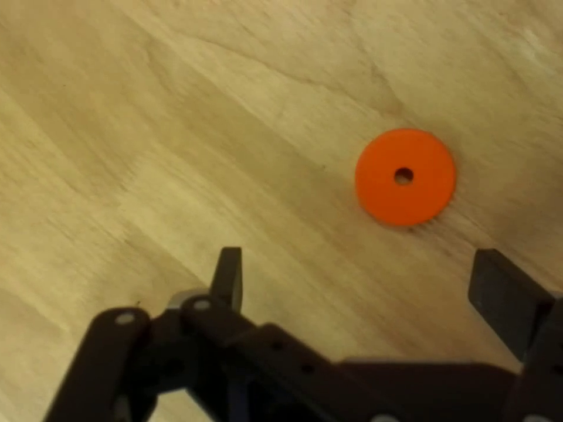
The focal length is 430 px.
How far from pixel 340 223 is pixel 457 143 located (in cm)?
5.4

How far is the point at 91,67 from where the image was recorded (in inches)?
7.67

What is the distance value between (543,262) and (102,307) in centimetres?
20.0

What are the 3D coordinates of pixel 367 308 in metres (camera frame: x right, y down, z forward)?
(0.037, 0.042, 0.185)

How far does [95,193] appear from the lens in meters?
0.205

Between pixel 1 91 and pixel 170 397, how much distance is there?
0.567 feet

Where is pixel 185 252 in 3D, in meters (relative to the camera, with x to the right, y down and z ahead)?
(-0.045, 0.020, 0.200)

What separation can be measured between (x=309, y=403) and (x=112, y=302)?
0.167 meters

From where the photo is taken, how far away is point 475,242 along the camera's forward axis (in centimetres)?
17.0

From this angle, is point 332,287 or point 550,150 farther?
point 332,287

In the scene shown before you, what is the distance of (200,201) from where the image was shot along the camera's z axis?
7.61 inches

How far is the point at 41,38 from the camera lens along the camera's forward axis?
19.8cm

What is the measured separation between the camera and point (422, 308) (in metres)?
0.180

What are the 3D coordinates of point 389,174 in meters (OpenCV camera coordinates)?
(0.041, -0.014, 0.165)

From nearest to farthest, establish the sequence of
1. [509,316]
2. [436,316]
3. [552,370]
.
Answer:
1. [552,370]
2. [509,316]
3. [436,316]

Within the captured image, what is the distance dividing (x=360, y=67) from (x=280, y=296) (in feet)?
0.337

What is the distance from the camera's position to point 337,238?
182 millimetres

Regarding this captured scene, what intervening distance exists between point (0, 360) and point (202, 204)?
15.8 centimetres

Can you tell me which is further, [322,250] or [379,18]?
[322,250]

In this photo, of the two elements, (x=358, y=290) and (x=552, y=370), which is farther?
(x=358, y=290)

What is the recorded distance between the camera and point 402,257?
177mm

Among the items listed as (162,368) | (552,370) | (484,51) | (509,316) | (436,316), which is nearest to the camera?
(552,370)

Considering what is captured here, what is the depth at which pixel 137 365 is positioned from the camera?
0.098 meters
